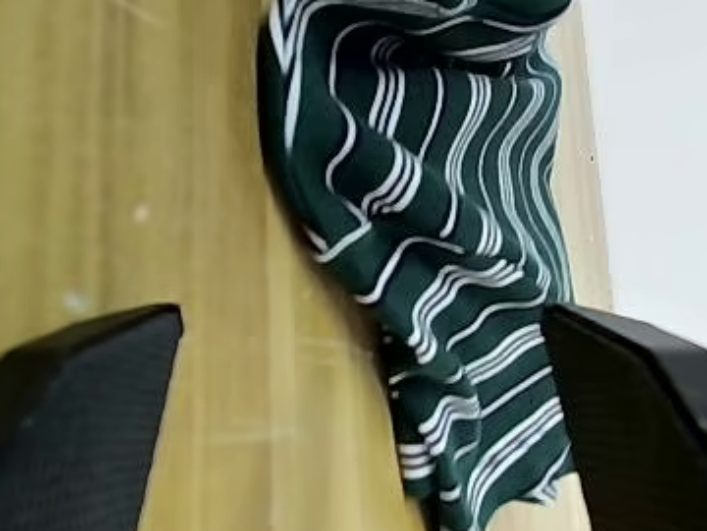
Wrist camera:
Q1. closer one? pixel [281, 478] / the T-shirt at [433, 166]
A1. pixel [281, 478]

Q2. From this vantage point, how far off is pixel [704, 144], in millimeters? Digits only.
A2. 681

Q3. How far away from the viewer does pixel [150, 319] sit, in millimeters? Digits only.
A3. 88

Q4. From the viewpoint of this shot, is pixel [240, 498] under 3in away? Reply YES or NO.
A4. NO.

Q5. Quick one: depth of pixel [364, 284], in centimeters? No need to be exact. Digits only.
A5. 21

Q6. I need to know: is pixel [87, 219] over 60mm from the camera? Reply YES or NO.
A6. YES.

